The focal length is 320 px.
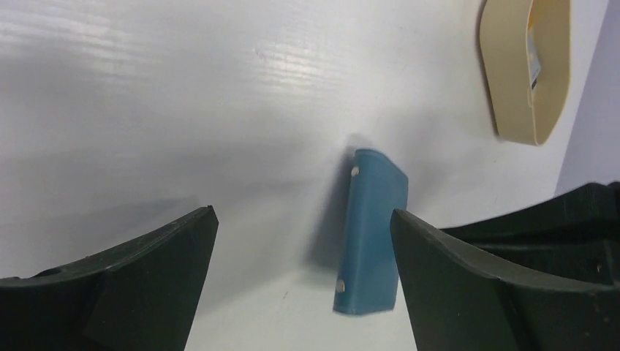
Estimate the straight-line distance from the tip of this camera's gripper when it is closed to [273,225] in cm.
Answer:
5.7

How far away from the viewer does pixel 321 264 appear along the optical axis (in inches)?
9.39

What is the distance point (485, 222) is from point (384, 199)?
0.216 feet

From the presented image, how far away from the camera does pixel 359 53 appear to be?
0.211 metres

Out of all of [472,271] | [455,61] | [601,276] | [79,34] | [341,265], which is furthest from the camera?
[455,61]

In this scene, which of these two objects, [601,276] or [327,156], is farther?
[327,156]

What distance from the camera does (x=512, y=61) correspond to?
0.289 m

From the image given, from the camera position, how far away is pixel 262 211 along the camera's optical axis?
7.58 inches

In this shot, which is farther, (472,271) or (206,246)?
(206,246)

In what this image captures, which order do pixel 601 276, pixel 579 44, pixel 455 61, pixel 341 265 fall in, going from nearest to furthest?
pixel 601 276 → pixel 341 265 → pixel 455 61 → pixel 579 44

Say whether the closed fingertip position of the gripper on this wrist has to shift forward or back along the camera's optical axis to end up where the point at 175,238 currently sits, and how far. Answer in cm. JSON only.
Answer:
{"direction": "back", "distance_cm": 4.2}

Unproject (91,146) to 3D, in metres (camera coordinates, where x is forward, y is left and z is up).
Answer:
(0.130, 0.093, 0.014)

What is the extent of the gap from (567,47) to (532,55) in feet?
0.104

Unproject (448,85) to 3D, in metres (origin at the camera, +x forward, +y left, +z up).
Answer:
(0.291, -0.124, 0.086)

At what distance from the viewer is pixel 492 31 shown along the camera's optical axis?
0.931ft

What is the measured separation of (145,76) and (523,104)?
1.110ft

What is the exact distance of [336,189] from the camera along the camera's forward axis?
0.229m

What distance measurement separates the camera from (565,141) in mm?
595

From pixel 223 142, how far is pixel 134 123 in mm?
42

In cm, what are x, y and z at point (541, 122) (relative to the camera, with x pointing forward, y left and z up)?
(39.0, -28.2, 7.1)

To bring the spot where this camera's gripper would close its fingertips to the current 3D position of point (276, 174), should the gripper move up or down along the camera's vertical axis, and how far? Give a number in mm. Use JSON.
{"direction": "up", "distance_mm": 19}

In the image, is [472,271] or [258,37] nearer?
[472,271]

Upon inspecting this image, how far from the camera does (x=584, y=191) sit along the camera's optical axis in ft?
0.554

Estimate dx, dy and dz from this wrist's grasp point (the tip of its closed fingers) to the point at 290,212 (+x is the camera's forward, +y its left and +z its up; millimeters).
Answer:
(58, 11, -5)

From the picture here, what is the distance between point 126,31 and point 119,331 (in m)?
0.114

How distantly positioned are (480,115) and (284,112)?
257 mm

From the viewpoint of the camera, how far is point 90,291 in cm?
6.7
